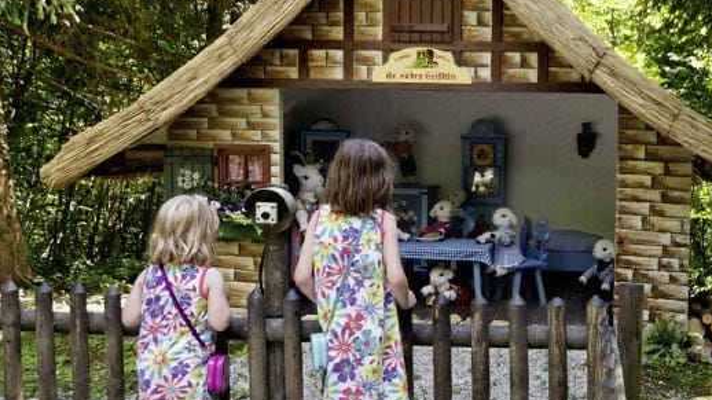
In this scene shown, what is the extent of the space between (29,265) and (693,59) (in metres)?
8.76

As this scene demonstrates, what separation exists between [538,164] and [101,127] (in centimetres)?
540

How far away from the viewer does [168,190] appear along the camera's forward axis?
8109 millimetres

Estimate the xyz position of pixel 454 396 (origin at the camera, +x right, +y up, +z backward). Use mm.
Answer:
(680, -1359, -6342)

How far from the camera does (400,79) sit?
24.8ft

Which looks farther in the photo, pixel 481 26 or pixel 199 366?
pixel 481 26

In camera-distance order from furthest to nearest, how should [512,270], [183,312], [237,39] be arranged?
1. [512,270]
2. [237,39]
3. [183,312]

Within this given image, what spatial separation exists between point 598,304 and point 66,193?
11.3 m

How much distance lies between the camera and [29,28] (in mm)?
10902

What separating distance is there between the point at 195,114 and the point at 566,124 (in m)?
4.58

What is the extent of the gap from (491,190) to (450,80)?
3126 millimetres

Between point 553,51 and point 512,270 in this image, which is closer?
point 553,51

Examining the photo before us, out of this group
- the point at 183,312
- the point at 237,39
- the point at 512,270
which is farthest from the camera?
the point at 512,270

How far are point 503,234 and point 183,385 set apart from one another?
18.0 ft

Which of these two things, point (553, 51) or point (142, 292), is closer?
point (142, 292)

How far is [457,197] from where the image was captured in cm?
1022

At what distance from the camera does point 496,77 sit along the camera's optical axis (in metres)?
7.48

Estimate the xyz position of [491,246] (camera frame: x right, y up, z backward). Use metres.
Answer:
(1.32, -0.46, -8.92)

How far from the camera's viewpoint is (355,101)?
35.6 ft

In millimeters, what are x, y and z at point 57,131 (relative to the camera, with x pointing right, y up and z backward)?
(-4246, 977, -13111)

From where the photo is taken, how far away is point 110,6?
10.8 metres

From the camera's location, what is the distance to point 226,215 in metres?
7.71

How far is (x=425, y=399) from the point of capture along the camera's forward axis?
6.14 meters
